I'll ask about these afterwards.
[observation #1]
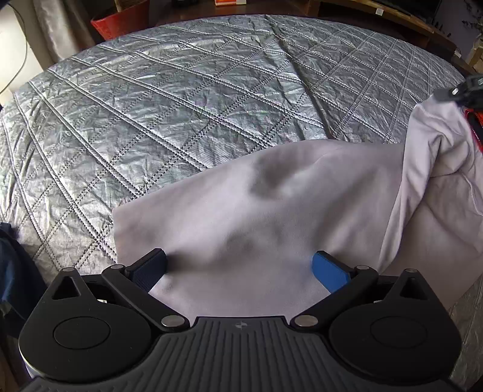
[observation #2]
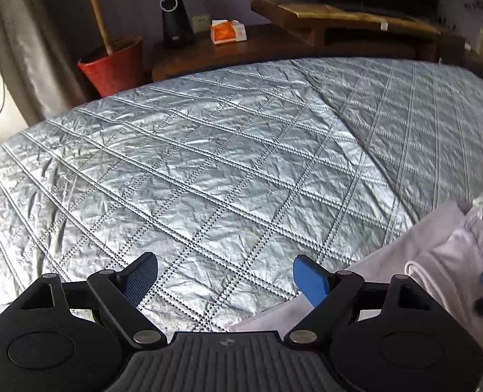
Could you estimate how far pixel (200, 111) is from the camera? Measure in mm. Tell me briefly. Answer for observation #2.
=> Depth: 361 mm.
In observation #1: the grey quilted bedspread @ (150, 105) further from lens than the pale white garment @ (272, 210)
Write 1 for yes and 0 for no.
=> 1
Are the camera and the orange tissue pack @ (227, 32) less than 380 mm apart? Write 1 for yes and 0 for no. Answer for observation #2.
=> 0
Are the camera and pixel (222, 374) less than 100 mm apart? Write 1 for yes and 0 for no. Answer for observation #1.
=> 1
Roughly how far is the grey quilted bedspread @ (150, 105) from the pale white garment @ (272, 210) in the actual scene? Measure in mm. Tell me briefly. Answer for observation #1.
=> Approximately 178 mm.
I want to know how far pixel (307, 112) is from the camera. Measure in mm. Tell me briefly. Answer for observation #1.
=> Somewhere near 212 mm.
